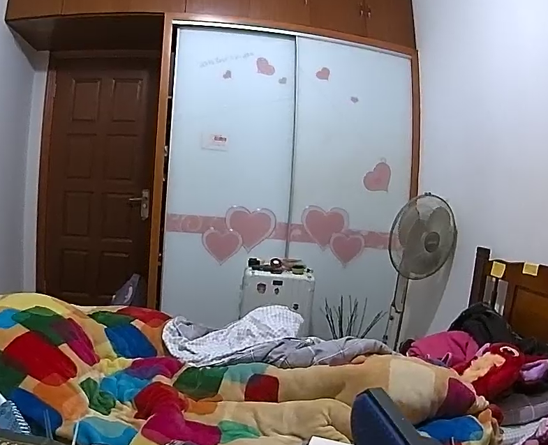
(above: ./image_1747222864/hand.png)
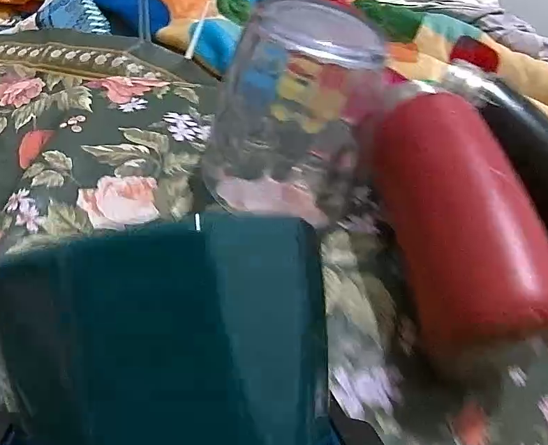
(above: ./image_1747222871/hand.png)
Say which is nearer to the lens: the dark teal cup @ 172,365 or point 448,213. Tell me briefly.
The dark teal cup @ 172,365 is the nearer one.

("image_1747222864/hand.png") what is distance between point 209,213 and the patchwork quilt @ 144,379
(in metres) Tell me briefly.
About 1.47 m apart.

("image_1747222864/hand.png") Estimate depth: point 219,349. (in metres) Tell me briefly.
I'd estimate 1.20 m.

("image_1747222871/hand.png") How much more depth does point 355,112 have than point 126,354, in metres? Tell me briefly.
It's 0.09 m deeper.

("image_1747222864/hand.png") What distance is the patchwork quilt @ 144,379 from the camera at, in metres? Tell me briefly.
0.96 m, roughly.

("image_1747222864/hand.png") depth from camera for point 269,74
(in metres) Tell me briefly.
I'd estimate 2.39 m.

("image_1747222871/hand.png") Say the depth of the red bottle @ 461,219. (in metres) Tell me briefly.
I'd say 0.14 m.

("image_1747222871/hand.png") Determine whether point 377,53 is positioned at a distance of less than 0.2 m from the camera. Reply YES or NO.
YES

